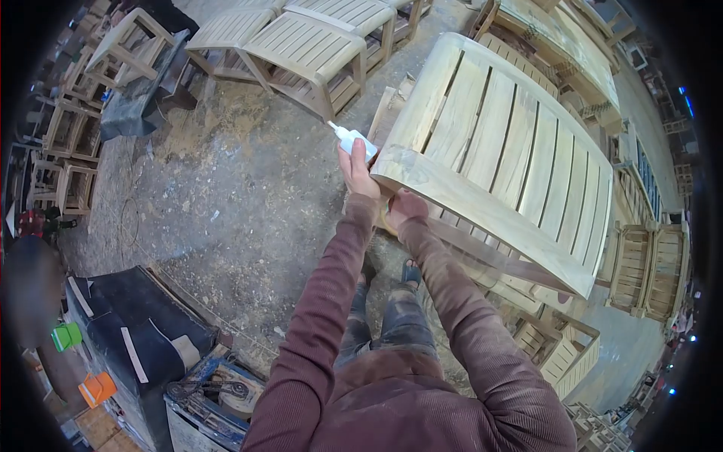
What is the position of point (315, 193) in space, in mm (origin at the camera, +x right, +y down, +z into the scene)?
(-203, -181, 1184)

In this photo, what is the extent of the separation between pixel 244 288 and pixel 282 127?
95.3cm

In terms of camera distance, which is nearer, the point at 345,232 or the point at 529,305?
the point at 345,232

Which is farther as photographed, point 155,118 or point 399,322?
point 155,118

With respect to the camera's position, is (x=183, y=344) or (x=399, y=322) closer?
(x=399, y=322)

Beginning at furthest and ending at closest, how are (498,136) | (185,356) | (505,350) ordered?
(185,356)
(498,136)
(505,350)

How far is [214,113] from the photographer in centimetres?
117.2

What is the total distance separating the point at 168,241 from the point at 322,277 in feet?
5.056

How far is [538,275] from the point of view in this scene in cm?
40.0

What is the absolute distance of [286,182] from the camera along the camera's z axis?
3.882 feet

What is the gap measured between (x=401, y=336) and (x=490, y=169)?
0.400 metres

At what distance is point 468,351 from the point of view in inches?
9.09

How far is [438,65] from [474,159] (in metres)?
0.156

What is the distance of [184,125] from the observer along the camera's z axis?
1188 mm

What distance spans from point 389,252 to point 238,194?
0.889 meters

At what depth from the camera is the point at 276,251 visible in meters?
1.207

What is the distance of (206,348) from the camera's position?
1.017 meters

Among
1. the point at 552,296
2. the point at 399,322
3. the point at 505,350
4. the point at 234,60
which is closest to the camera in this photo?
the point at 505,350

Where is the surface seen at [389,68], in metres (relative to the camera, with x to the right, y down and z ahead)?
(0.216, -0.992, 1.181)

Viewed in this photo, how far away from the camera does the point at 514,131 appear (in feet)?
0.850

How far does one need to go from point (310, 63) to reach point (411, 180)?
77.6 cm

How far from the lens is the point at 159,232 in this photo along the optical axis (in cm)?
122.1

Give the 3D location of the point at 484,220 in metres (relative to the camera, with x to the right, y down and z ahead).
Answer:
(0.165, -0.010, 0.262)
